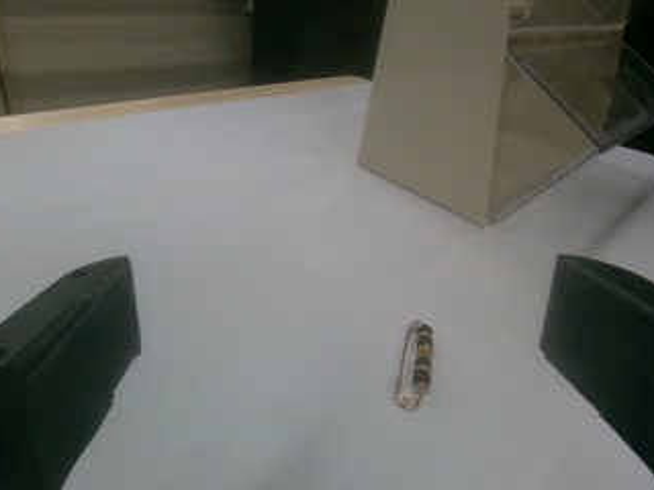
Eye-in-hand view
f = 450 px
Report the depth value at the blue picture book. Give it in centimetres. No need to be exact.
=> blue picture book not found
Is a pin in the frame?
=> yep
